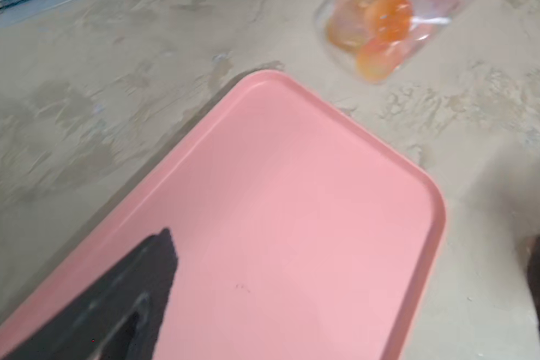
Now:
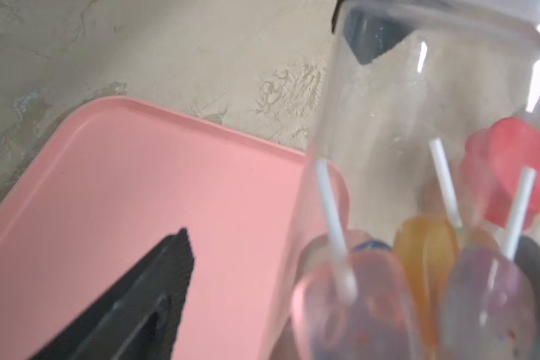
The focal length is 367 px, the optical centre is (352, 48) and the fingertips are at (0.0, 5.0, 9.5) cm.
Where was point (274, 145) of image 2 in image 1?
[391, 149]
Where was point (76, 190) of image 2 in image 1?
[240, 134]
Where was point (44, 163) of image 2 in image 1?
[222, 108]
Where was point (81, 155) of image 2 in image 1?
[246, 109]
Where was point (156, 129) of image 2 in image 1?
[301, 106]
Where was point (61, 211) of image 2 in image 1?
[228, 147]
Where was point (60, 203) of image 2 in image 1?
[229, 140]
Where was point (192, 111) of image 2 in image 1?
[329, 100]
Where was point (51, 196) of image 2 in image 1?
[223, 133]
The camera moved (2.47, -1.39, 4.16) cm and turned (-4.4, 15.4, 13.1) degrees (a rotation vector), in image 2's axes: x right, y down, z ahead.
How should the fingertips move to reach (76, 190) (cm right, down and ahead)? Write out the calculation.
Same point in image 1: (240, 134)
Lens distortion: small
With the camera's turn undone = (240, 134) rotated by (4.4, -15.4, -13.1) degrees = (147, 151)
Shift in x = 147 − 76 = 71 px
Pixels from centre = 147 − 352 = -205 px
Depth = (focal length × move right − pixels from centre × move ahead) ÷ shift = (367 × 2.47 − (-205) × 4.16) ÷ 71 = (906.49 − (-852.8)) ÷ 71 = 1759.29 ÷ 71 = 24.8 cm
Right of the camera ≈ -18.6 cm
Down from the camera ≈ 9.0 cm
Offset = (right, down, depth) − fingertips = (-18.6, 9.0, 24.8) − (0.0, 5.0, 9.5) = (-18.6, 4.0, 15.3) cm
Would closing now pinch that exact spot? no
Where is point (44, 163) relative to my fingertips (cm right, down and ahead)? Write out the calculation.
Same point in image 1: (222, 108)
Lens distortion: small
With the camera's turn undone = (222, 108) rotated by (4.4, -15.4, -13.1) degrees = (117, 129)
Shift in x = 117 − 44 = 73 px
Pixels from centre = 117 − 352 = -235 px
Depth = (focal length × move right − pixels from centre × move ahead) ÷ shift = (367 × 2.47 − (-235) × 4.16) ÷ 73 = (906.49 − (-977.6)) ÷ 73 = 1884.09 ÷ 73 = 25.8 cm
Right of the camera ≈ -21.6 cm
Down from the camera ≈ 7.7 cm
Offset = (right, down, depth) − fingertips = (-21.6, 7.7, 25.8) − (0.0, 5.0, 9.5) = (-21.6, 2.7, 16.3) cm
Would closing now pinch that exact spot? no
